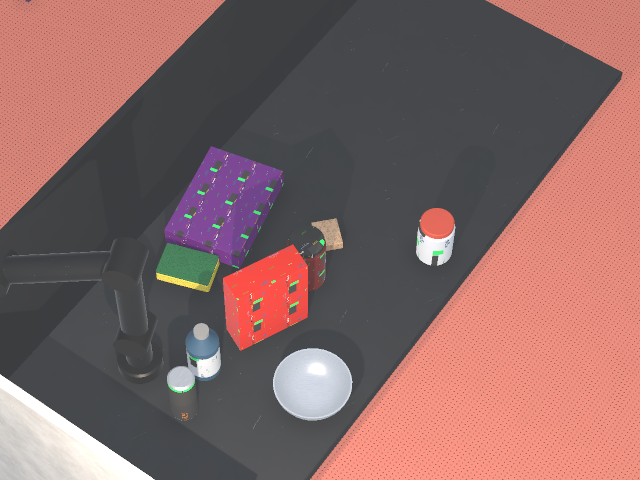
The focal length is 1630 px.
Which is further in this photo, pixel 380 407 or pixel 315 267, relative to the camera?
pixel 380 407

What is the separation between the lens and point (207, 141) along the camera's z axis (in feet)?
12.180

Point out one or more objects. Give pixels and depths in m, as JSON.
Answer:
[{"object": "sponge", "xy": [187, 267], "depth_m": 3.348}]

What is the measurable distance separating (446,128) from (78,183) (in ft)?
2.749

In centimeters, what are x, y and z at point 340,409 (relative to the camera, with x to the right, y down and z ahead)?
(4.0, 33.0, 316.3)

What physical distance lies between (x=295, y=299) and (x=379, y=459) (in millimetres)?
742

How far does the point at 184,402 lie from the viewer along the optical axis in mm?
3125

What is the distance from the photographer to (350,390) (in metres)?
3.173

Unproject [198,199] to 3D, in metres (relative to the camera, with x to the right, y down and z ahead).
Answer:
(-0.255, -0.085, 3.419)

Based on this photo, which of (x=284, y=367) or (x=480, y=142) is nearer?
(x=284, y=367)

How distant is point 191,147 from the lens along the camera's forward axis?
3.655m

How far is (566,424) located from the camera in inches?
153.05

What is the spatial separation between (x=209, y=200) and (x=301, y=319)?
1.080 ft

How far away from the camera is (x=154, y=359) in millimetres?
3227

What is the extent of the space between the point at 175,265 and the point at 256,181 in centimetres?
25.8

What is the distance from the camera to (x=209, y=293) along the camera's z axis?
10.999ft

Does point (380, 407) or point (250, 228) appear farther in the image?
point (380, 407)

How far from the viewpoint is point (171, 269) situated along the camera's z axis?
10.975ft
